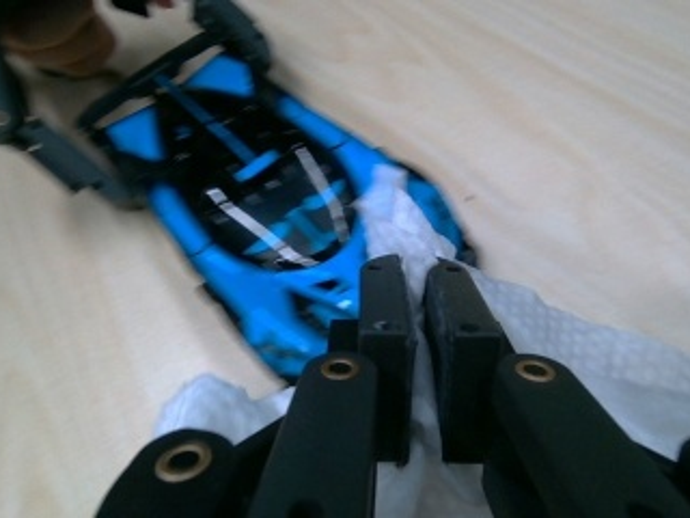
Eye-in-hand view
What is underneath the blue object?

A pale wood-look surface

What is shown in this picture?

A black gripper holds a white wipe against what looks like a blue and black model car, while another black gripper reaches in at the top left.

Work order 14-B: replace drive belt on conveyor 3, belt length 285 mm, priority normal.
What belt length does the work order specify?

285 mm

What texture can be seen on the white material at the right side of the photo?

It has a pattern of small embossed dimples.

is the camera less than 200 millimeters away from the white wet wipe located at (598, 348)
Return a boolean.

True

